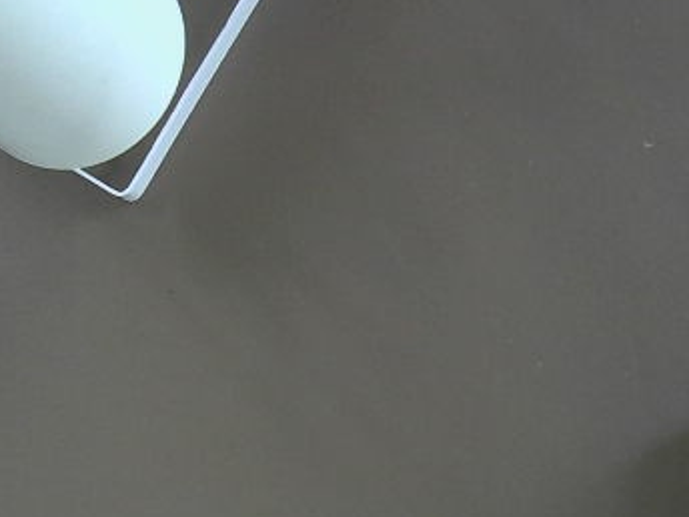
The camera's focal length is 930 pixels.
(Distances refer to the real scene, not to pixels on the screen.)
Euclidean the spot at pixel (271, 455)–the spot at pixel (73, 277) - 4.3 inches.
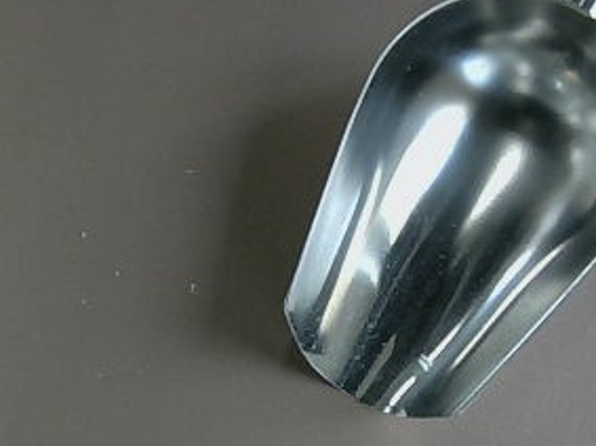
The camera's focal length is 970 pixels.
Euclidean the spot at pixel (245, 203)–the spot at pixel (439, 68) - 3.3 inches.
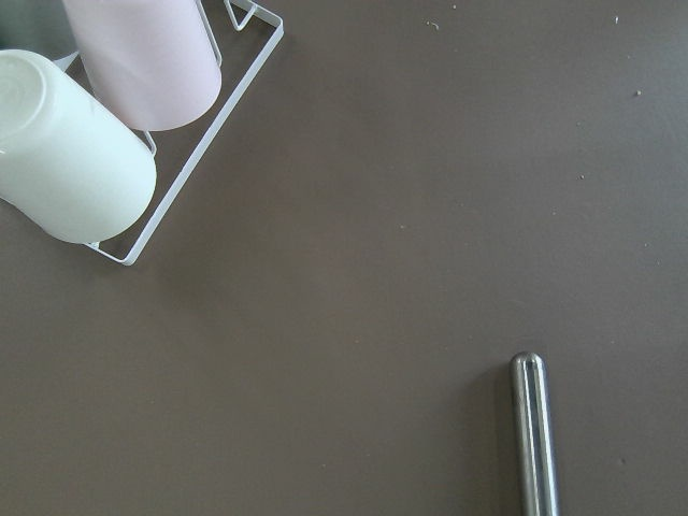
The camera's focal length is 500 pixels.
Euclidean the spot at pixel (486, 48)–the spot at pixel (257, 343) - 12.2 inches.
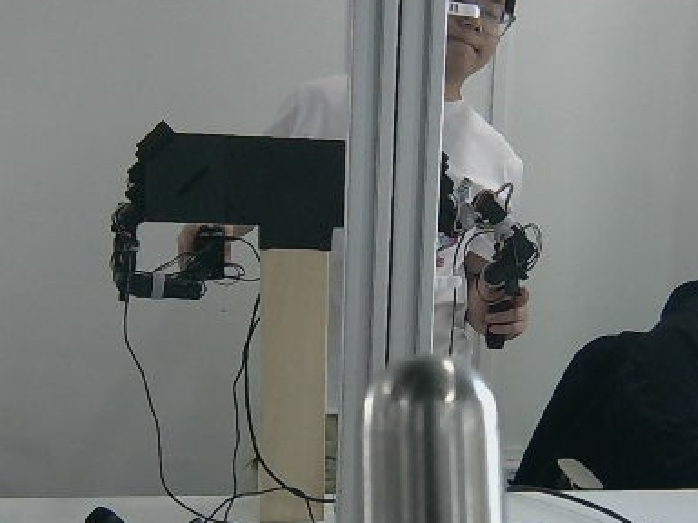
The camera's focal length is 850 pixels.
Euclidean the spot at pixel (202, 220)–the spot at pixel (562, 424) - 46.1 inches.
